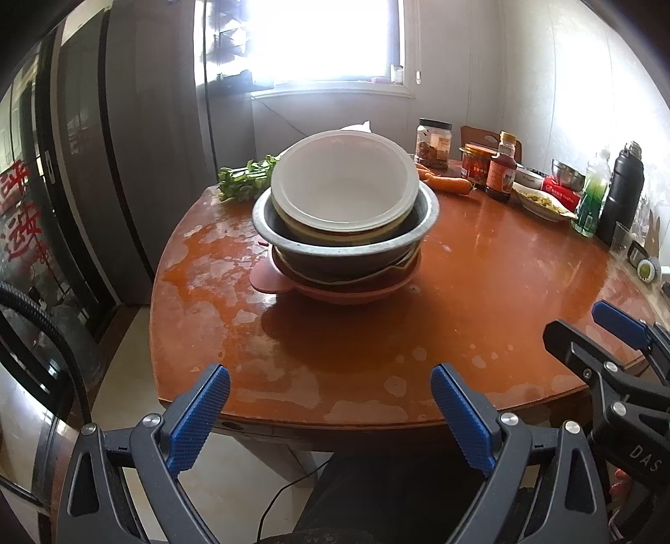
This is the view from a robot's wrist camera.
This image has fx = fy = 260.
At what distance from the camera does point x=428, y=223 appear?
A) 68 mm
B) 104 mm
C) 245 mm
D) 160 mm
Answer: D
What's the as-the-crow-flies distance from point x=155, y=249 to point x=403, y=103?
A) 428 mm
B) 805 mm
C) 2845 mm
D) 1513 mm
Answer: D
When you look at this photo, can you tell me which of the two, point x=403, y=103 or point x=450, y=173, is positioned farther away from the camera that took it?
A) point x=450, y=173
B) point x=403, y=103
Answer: B
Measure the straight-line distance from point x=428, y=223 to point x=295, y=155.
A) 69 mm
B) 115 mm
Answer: B
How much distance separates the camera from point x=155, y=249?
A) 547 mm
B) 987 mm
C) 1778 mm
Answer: B
